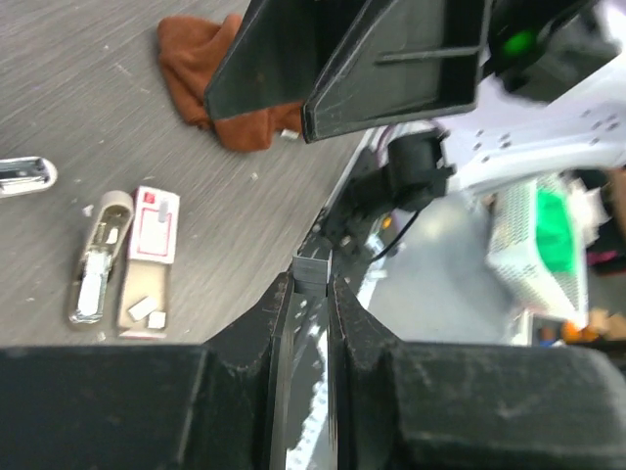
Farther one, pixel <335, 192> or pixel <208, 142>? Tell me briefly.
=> Pixel <335, 192> is more distant.
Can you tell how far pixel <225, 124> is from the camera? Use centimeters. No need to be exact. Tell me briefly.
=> I'd say 41 cm.
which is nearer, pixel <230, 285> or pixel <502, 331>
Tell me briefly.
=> pixel <230, 285>
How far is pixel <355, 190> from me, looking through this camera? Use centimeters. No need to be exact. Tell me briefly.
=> That's 53 cm.
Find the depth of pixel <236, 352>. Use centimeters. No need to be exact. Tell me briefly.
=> The camera is 7 cm from pixel <236, 352>.
